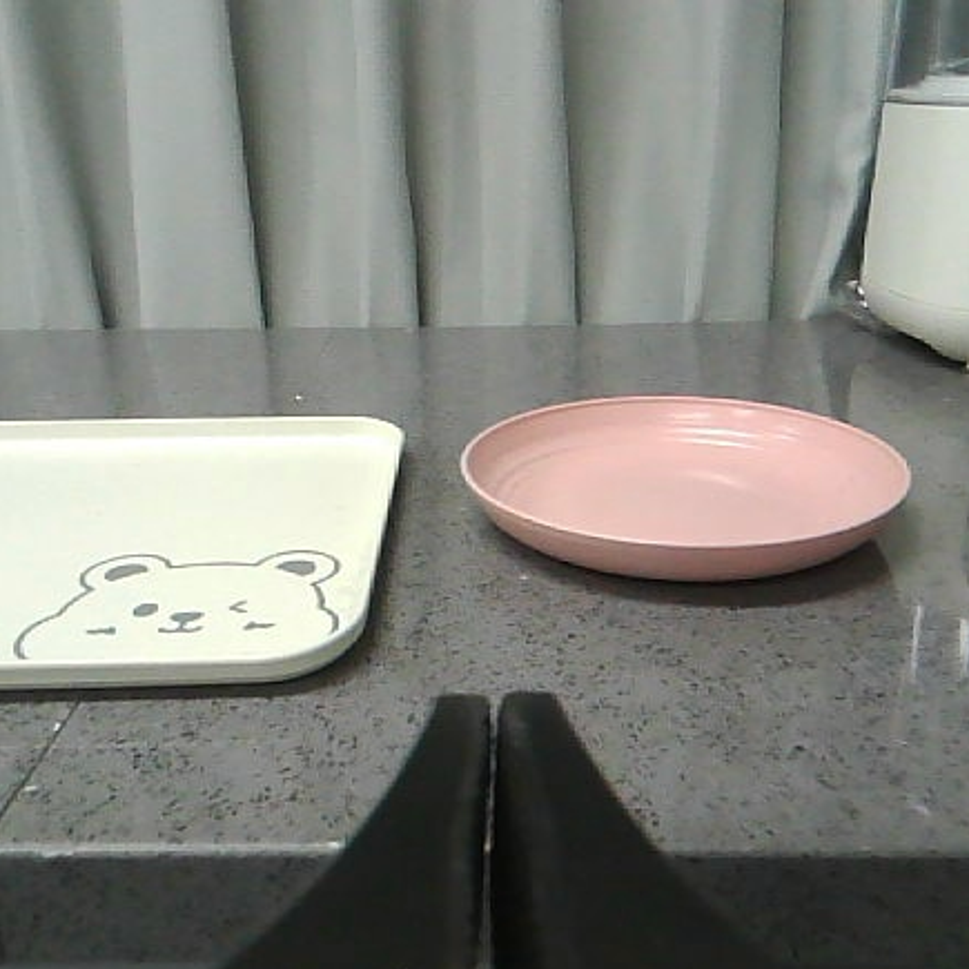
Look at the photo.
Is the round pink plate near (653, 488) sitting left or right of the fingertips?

right

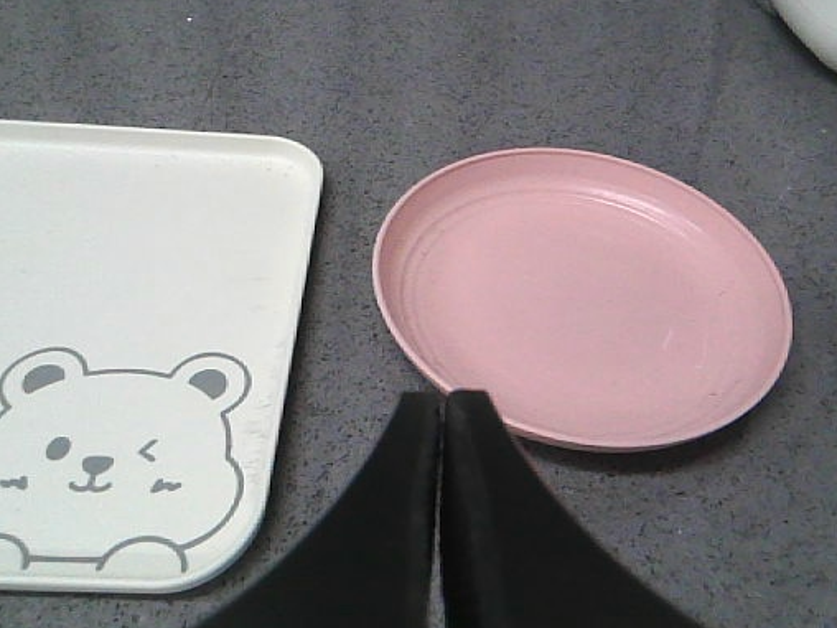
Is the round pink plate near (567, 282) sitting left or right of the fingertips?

right

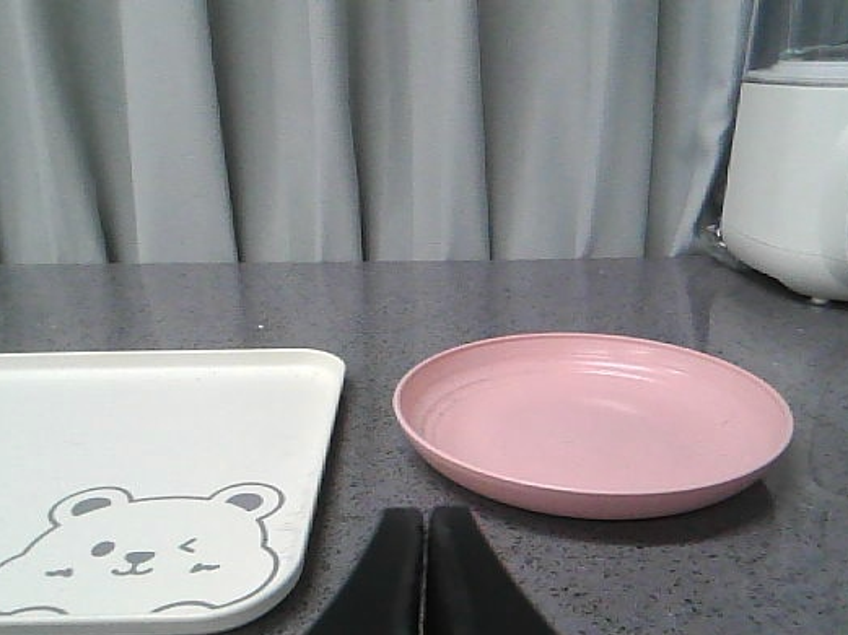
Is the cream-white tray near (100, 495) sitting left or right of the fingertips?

left

